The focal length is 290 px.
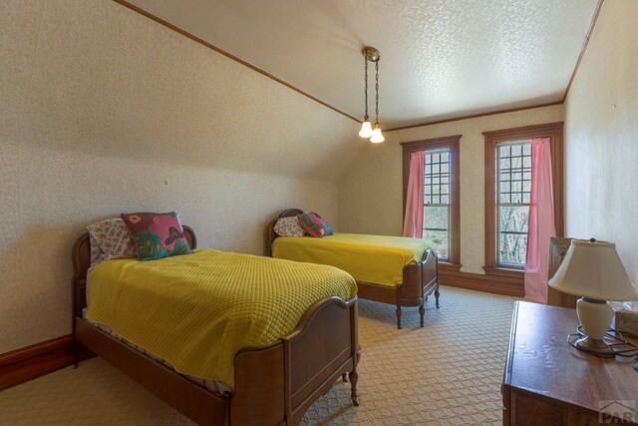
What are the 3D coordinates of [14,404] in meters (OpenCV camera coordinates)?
(-2.01, 1.26, 1.88)

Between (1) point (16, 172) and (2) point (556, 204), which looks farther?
(2) point (556, 204)

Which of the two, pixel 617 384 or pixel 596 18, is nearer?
pixel 617 384

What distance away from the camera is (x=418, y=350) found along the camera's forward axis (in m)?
2.54

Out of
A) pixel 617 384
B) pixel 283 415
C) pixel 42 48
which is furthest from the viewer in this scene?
pixel 42 48

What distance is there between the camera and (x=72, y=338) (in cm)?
238

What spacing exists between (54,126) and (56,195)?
21.4 inches

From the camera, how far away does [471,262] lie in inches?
171

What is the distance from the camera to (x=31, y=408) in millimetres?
1844

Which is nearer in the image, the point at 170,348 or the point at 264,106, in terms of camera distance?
the point at 170,348

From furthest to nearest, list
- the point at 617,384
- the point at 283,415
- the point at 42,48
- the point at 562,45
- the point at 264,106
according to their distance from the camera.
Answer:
the point at 264,106, the point at 562,45, the point at 42,48, the point at 283,415, the point at 617,384

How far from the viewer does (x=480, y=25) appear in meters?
2.18

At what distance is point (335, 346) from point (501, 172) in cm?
384

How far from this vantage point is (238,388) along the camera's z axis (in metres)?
1.23

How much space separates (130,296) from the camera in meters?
1.82

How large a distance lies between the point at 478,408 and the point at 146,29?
3.47 metres

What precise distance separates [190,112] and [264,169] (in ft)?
4.80

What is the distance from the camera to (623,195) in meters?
1.57

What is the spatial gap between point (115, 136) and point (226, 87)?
109 cm

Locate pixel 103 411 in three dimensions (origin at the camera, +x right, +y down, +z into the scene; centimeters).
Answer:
(-137, 126, 181)

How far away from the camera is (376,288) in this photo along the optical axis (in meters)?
3.10

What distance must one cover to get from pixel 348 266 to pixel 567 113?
3212mm

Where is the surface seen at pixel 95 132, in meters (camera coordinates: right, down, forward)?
(-1.89, -0.68, 2.41)
